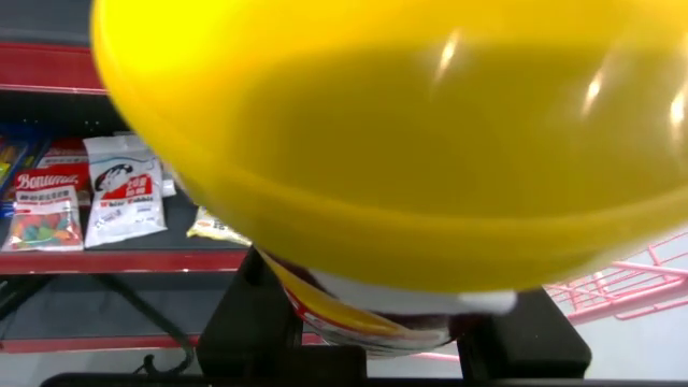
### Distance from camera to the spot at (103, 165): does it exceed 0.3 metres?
Yep.

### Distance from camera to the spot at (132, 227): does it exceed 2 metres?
Nope.

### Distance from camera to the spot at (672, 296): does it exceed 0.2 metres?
Yep.

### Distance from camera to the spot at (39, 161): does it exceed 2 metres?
Nope.

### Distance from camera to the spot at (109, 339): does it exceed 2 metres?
Nope.

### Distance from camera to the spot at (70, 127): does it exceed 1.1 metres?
Nope.

